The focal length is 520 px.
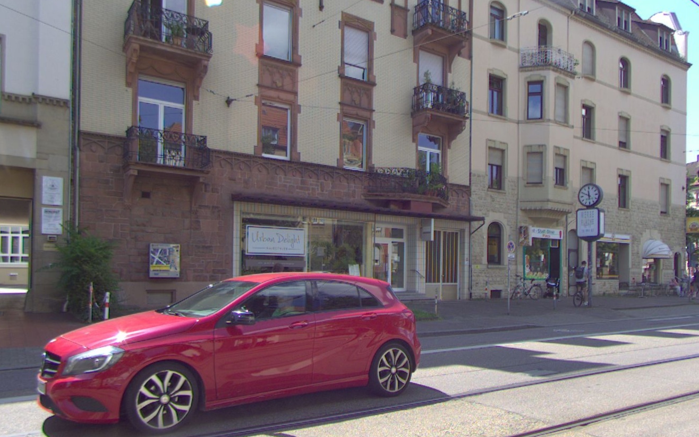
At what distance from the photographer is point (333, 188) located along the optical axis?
66.9 ft

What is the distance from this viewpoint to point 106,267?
1561 centimetres

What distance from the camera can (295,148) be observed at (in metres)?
19.5

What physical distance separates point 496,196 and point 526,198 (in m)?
1.83

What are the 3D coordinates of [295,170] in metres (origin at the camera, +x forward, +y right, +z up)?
(19.47, -1.99, 1.70)

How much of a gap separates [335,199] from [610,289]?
20.2m

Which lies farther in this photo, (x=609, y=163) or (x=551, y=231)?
(x=609, y=163)

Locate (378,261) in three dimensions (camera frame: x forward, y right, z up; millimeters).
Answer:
(24773, 1377, -1963)

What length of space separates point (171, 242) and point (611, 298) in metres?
20.7

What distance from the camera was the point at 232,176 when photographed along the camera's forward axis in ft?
59.3

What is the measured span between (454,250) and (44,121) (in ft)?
55.1

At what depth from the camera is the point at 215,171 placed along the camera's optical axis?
17.8 metres

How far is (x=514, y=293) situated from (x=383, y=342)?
17.5 meters

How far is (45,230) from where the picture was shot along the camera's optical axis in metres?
14.6

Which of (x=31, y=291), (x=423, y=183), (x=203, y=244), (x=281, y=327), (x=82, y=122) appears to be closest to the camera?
(x=281, y=327)

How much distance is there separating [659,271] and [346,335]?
35279mm

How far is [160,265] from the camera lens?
16.2m

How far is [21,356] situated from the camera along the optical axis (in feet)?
27.2

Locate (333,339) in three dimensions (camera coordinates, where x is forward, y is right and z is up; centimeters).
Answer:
(567, -18, -128)

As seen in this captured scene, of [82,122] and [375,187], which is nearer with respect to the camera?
[82,122]

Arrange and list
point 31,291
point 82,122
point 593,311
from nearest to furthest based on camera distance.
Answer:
point 31,291 → point 82,122 → point 593,311

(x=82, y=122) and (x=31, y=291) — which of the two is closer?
(x=31, y=291)

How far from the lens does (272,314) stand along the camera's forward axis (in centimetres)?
533
